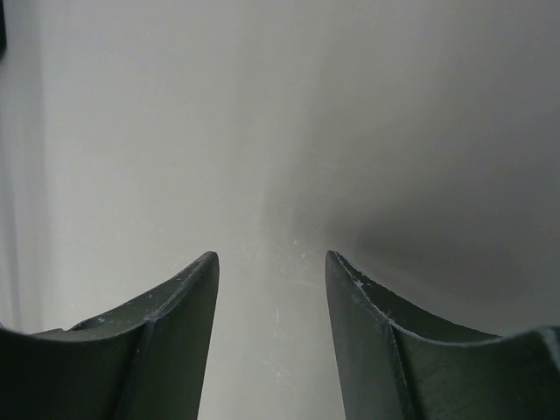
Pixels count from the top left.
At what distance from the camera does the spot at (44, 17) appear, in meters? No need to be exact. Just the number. 0.35
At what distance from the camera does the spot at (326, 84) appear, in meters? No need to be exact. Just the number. 0.15
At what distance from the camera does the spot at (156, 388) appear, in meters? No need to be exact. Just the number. 0.07
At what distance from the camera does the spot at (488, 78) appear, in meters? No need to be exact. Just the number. 0.11
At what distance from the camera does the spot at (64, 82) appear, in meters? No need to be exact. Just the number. 0.33
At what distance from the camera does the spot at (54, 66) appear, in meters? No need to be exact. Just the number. 0.35
